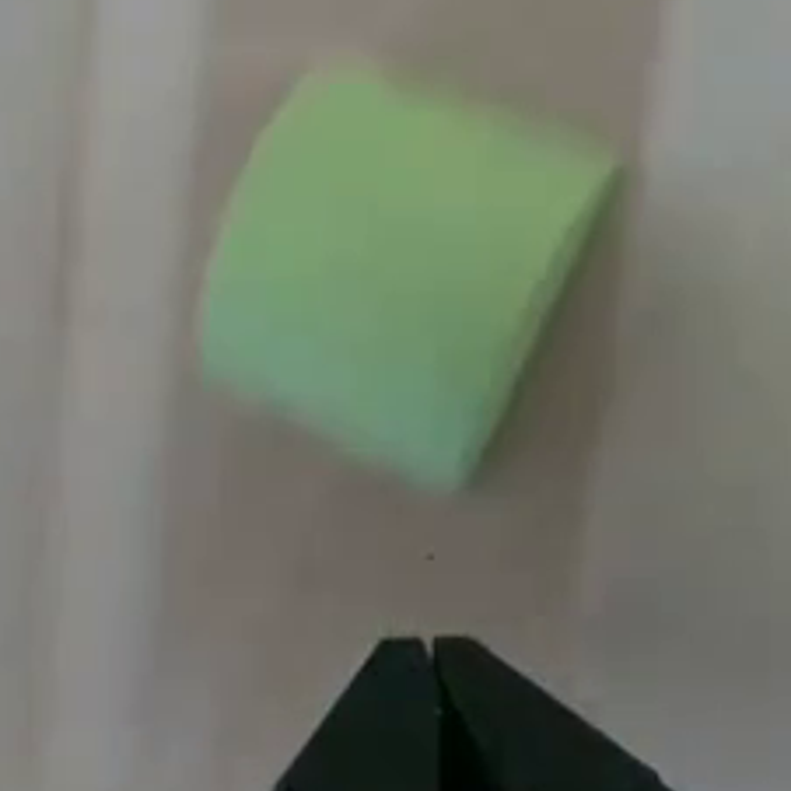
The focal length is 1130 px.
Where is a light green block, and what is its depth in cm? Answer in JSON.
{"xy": [404, 274], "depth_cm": 10.2}
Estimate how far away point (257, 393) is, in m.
0.119
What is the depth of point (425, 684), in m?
0.092
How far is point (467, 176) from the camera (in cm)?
10.3
